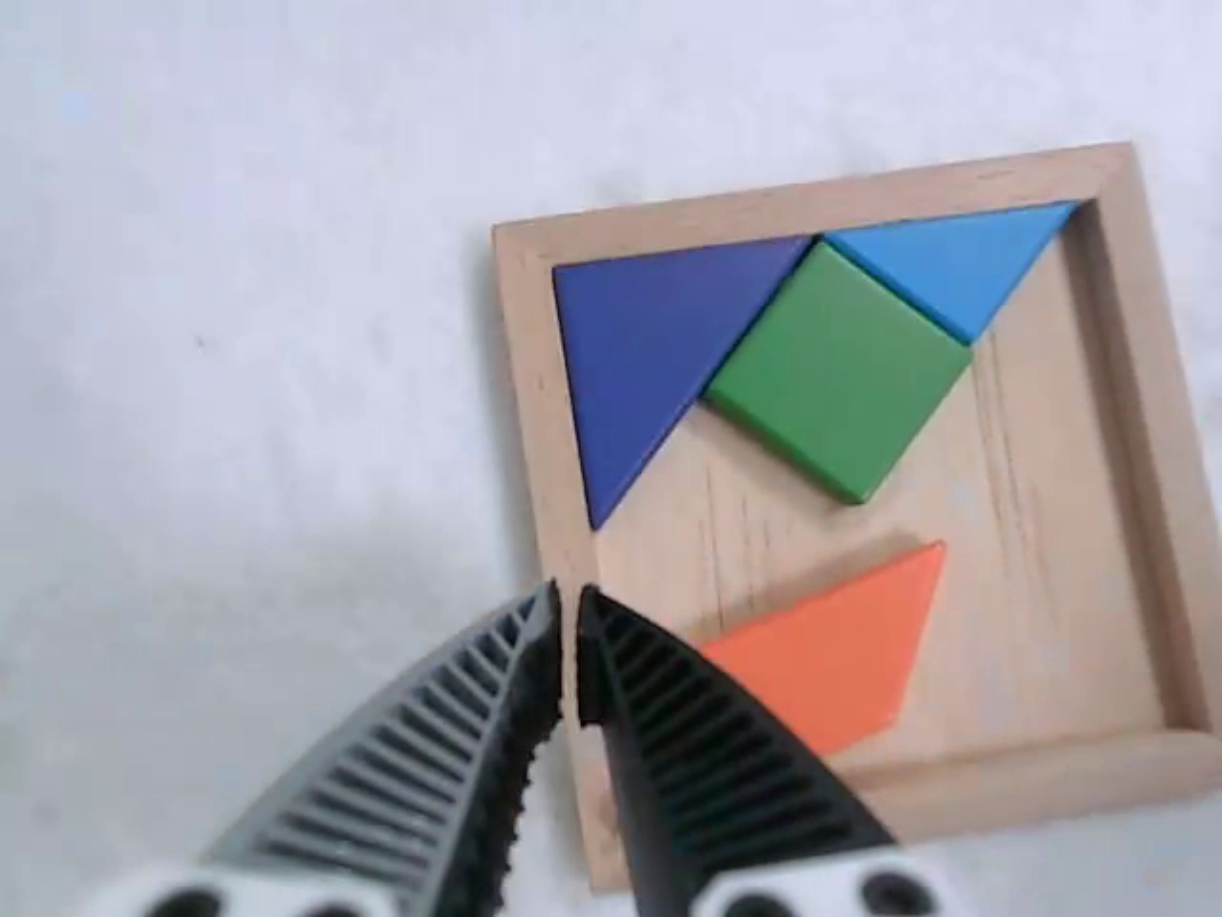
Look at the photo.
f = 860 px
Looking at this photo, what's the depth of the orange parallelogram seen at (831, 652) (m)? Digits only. 0.153
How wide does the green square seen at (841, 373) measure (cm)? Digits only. 3.4
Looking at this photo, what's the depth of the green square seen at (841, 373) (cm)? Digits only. 15.4
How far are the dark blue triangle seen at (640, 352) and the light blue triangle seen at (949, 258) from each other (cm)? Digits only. 5.9
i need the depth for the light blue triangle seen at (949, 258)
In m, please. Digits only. 0.158
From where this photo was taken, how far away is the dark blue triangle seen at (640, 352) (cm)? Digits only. 15.4
